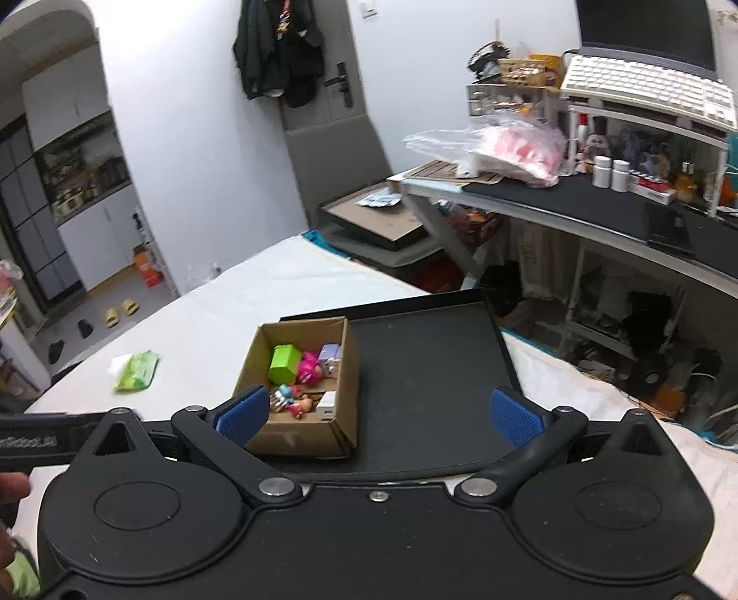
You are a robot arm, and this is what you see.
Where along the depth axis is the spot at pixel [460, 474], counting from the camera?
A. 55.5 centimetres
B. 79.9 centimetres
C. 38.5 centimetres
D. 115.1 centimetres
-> C. 38.5 centimetres
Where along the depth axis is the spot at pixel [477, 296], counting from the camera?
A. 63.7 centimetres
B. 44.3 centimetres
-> A. 63.7 centimetres
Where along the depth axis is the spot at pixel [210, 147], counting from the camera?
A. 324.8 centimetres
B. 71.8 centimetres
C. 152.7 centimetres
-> C. 152.7 centimetres
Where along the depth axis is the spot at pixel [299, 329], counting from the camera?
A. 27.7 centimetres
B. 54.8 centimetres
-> B. 54.8 centimetres
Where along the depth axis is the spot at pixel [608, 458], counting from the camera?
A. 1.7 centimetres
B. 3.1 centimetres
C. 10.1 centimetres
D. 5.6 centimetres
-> D. 5.6 centimetres
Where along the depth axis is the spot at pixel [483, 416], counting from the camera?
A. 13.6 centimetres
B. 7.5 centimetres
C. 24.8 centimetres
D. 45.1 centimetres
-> D. 45.1 centimetres
